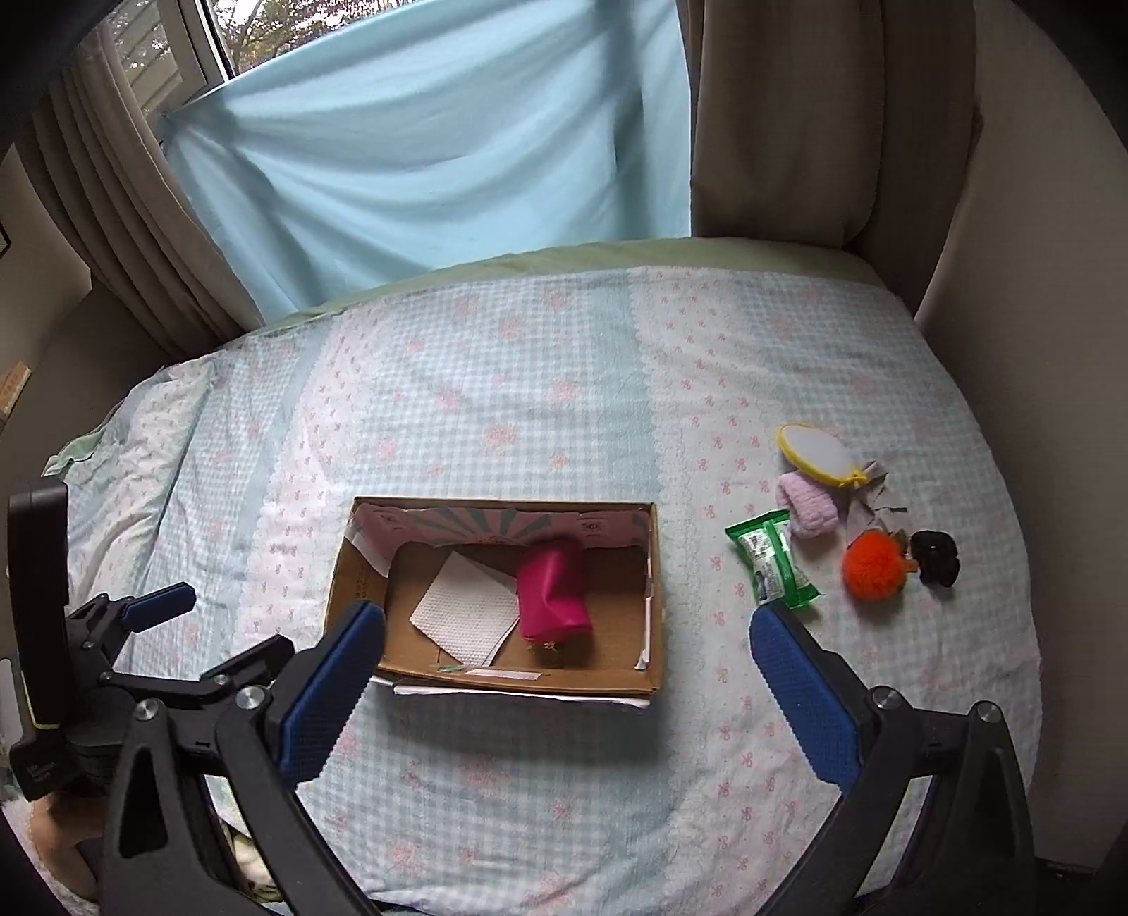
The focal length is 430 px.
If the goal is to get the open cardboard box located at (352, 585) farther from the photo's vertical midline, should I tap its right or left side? Right.
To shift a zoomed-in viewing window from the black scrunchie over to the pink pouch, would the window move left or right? Left.
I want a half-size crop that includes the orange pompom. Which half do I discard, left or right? Left.
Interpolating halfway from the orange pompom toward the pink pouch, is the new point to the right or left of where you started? Left.
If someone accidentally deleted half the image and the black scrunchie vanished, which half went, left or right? Right.
